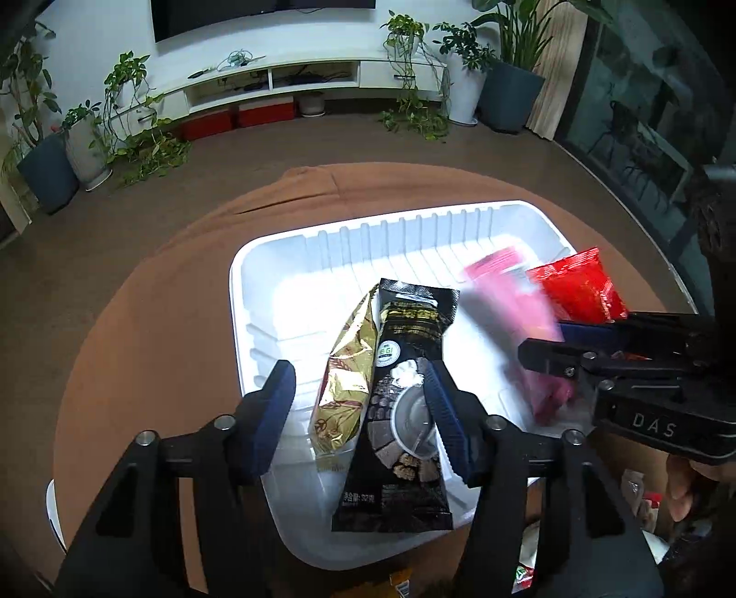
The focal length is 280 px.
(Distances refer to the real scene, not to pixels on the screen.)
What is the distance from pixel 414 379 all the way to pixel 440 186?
0.917 ft

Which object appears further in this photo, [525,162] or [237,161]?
[525,162]

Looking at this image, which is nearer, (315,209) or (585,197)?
(315,209)

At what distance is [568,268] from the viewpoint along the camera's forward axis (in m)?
0.183

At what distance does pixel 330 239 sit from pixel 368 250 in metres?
0.034

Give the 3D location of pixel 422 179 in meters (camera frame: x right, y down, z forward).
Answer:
(0.081, -0.148, 0.335)

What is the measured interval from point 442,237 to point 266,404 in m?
0.204

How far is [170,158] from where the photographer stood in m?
1.249

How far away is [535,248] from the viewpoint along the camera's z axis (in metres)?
0.245

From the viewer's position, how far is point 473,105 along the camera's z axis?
5.022 feet

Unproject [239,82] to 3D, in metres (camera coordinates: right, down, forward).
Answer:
(-0.753, -1.342, 1.286)

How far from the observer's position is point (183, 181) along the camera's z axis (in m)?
1.149

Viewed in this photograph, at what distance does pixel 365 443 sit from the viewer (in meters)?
0.112

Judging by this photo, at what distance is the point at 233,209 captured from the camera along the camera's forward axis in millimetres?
289

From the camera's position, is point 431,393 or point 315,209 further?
point 315,209

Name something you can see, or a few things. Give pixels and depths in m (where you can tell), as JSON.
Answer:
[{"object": "brown cloth", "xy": [138, 322], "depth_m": 0.204}, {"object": "black packet", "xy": [405, 405], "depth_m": 0.119}, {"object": "white ribbed tray", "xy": [258, 267], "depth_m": 0.195}, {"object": "red packet", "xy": [580, 285], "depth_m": 0.172}, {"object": "gold packet", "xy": [345, 373]}]

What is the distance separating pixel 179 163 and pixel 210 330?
5.165 feet

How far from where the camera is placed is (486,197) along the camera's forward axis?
32.3cm
